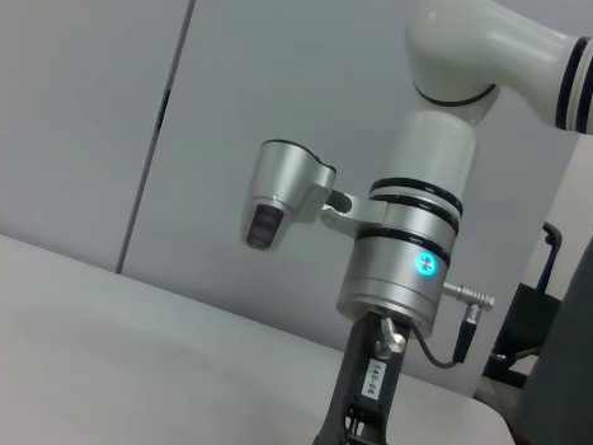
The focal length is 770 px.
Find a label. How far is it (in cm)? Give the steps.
Position in the image: (373, 378)
Opposite edges: (369, 397), (378, 361)
Apparent size = √((378 − 369)² + (397 − 361)²) = 37 px
Physical size ≈ 1.9 cm
Distance from the camera = focal length × physical size / apparent size = 770 × 1.9 / 37 = 39.5 cm
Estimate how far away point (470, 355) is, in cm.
77.5
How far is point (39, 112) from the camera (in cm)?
79.5
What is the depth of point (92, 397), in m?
0.573
